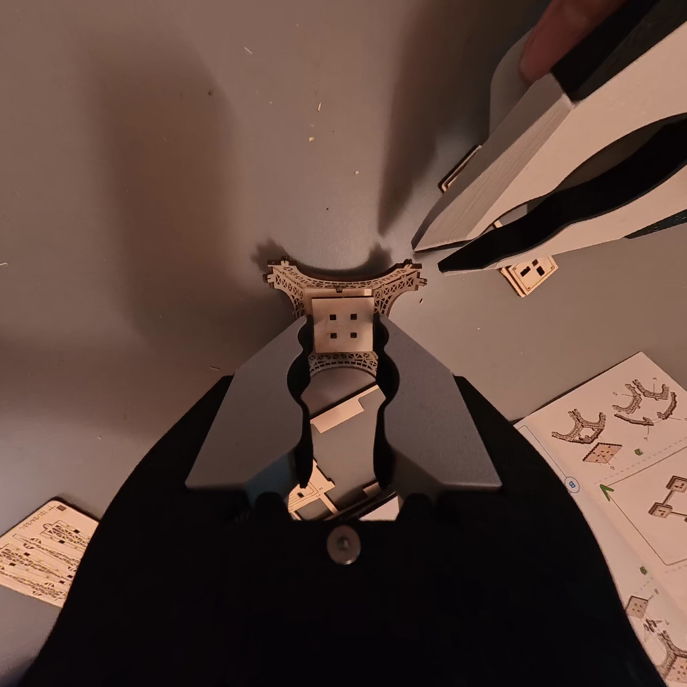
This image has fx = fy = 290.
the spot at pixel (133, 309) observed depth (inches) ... 5.8
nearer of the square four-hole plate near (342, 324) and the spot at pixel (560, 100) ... spot at pixel (560, 100)
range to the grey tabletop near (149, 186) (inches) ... 5.1
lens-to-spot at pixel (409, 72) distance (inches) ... 4.9
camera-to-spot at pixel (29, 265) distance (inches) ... 5.3
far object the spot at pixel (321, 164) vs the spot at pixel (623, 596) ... spot at pixel (623, 596)
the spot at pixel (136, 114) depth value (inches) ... 4.7
